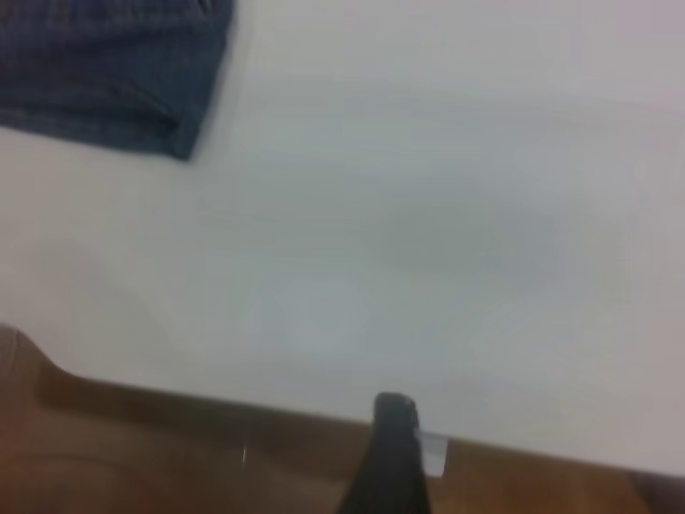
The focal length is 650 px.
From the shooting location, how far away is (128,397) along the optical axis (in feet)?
1.361

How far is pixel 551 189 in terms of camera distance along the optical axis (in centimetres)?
43.6

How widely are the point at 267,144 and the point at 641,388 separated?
0.949 ft

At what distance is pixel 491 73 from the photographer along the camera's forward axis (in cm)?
46.5

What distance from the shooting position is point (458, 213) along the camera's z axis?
0.435m

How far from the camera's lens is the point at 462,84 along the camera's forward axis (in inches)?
18.27

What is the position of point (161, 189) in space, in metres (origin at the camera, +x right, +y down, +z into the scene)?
(-0.123, -0.051, 0.455)

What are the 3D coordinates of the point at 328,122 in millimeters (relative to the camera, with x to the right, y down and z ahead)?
(-6, -99, 462)

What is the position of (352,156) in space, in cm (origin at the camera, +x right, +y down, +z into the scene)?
(1.1, -7.4, 45.3)

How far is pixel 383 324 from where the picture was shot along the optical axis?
16.44 inches

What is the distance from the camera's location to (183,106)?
0.465 metres

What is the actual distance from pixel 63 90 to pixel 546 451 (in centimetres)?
40.6

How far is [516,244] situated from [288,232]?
151mm

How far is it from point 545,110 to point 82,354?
0.351m

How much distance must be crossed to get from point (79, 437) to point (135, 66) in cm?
25.8

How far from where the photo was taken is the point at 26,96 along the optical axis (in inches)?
18.63

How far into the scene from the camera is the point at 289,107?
46.7cm

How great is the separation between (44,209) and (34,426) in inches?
5.77
